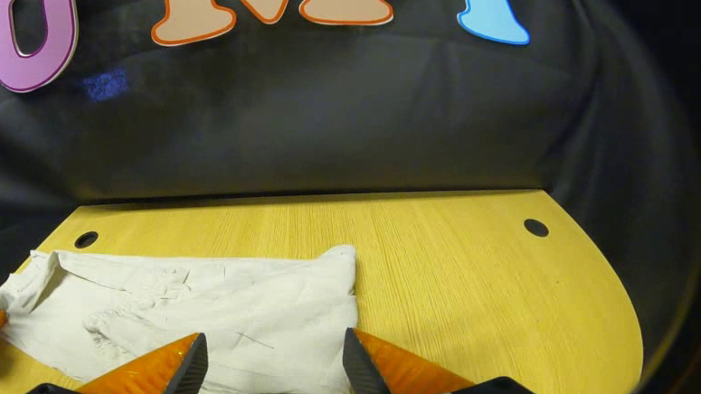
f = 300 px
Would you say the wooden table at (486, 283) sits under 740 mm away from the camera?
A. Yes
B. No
A
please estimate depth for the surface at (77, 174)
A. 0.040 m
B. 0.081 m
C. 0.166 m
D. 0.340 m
D
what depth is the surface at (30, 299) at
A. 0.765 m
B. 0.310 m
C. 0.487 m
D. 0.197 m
D
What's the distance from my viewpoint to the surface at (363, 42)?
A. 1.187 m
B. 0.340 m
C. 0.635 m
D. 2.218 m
B
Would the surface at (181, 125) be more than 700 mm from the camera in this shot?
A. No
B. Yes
A
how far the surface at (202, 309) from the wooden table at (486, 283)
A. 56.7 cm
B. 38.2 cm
B
